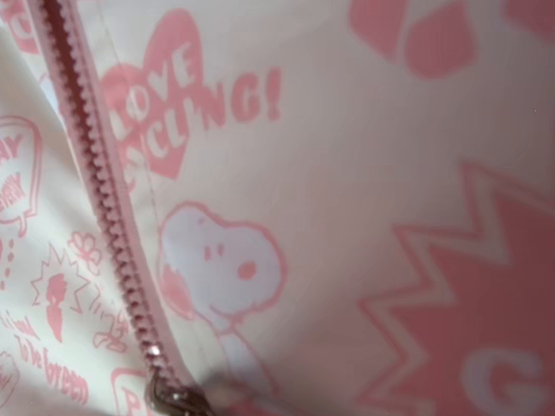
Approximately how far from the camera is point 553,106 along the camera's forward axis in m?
0.058

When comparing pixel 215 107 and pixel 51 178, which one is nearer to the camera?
pixel 215 107

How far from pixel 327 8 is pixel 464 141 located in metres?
0.028

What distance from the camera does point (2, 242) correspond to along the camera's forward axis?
11.9 centimetres

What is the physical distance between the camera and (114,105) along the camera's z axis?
0.256 feet

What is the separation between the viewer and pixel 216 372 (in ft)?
0.303

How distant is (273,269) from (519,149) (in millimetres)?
43

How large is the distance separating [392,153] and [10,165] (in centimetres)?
11.9

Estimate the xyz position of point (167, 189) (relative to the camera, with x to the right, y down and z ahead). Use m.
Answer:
(-0.026, -0.004, 0.080)

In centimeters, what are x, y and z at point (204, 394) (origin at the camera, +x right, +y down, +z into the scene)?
(-2.1, 5.0, 9.6)

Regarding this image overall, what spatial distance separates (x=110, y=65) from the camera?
7.6 centimetres

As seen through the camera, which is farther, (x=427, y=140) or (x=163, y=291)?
(x=163, y=291)

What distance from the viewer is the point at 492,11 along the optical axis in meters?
0.057

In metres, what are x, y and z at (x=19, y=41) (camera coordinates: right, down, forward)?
(-0.072, -0.045, 0.088)

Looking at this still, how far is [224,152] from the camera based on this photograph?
71 millimetres

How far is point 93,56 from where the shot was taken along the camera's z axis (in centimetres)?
7.6

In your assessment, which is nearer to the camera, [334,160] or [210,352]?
[334,160]

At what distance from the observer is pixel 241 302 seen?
0.271 feet

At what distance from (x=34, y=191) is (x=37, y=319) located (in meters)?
0.051
